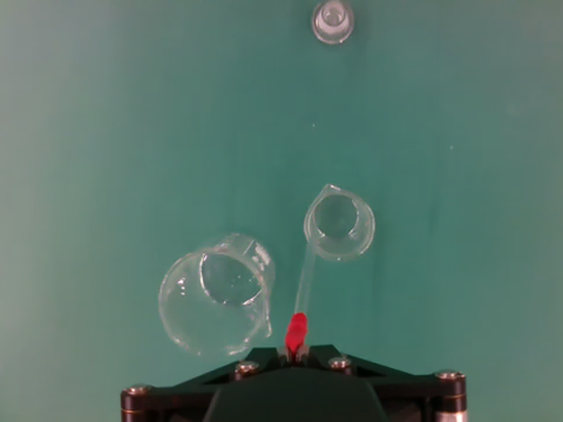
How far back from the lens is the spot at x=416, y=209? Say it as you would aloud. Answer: Fifty-one centimetres.
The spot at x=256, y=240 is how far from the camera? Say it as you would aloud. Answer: Fifty-two centimetres.
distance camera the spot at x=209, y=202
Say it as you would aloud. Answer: Fifty-two centimetres.
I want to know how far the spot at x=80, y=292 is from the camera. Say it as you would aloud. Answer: Fifty-four centimetres.
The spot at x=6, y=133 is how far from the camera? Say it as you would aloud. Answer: Fifty-three centimetres.
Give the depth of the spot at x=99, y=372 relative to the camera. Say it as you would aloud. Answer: Fifty-five centimetres.
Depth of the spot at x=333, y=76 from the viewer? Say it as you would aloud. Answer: Fifty centimetres.
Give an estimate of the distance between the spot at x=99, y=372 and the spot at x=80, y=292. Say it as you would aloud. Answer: Eight centimetres.
